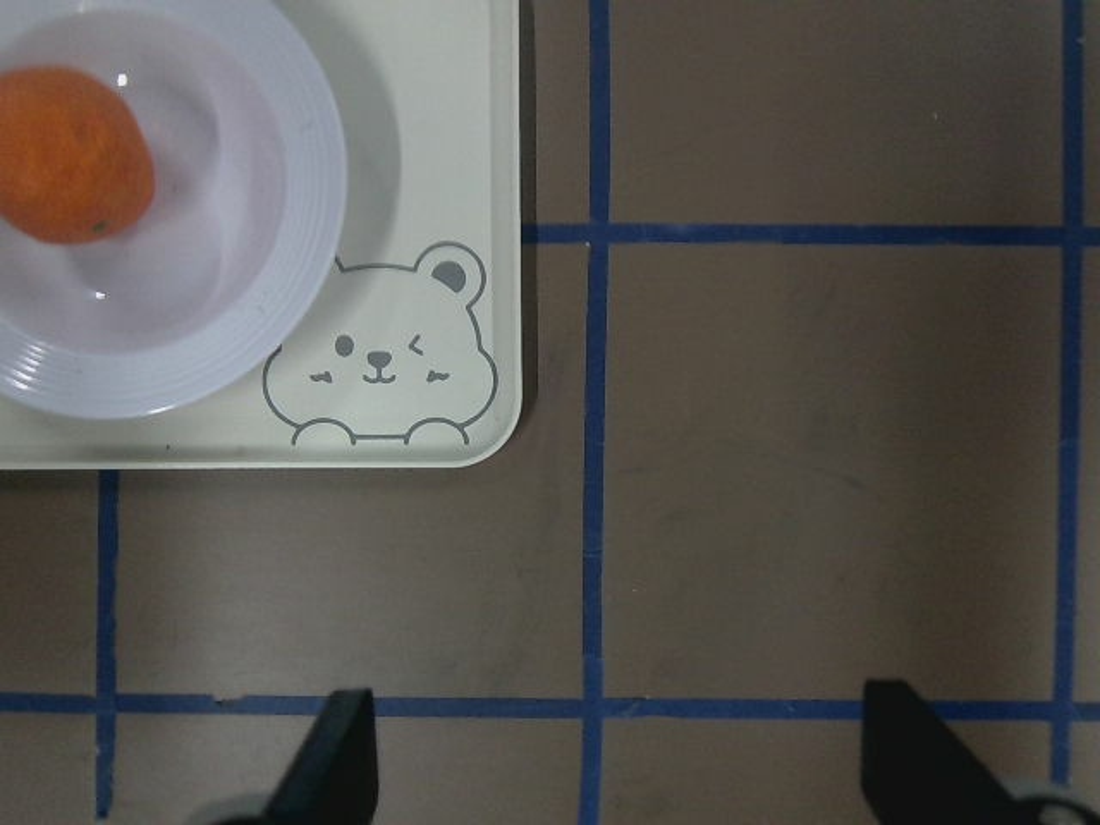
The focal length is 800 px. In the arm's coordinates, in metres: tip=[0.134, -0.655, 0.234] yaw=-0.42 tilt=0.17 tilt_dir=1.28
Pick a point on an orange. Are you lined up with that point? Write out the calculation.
Orange: at (78, 181)
Where the gripper would land: (590, 554)
Gap right in the image ≈ -0.218 m
Gap up in the image ≈ 0.172 m
Image right, in the arm's axes = (cos(yaw), sin(yaw)) = (cos(-0.42), sin(-0.42)) = (0.913, -0.408)
Image up, in the arm's axes = (-sin(yaw), cos(yaw)) = (0.408, 0.913)
Move = gap right × image right + gap up × image up = -0.218 × (0.913, -0.408) + 0.172 × (0.408, 0.913) = (-0.129, 0.246) m
Target = tip + move = (0.134, -0.655) + (-0.129, 0.246) = (0.005, -0.409) m
Distance to move = √((-0.129)² + 0.246²) = 0.278 m
Lined up (within 0.02 m)? 0.278 ≥ 0.02, so no
